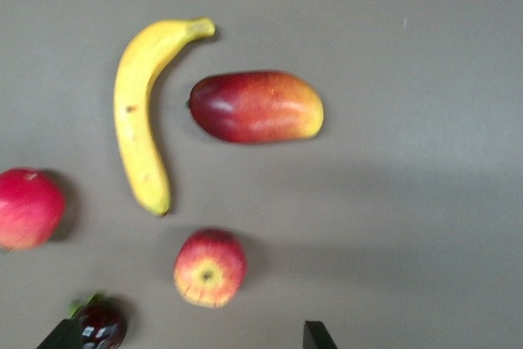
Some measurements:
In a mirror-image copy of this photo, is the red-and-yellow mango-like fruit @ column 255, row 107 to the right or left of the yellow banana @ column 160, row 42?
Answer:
Left.
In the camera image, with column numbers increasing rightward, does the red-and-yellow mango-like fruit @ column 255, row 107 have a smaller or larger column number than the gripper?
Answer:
Larger.
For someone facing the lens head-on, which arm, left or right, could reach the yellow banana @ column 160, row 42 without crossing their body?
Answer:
Right.
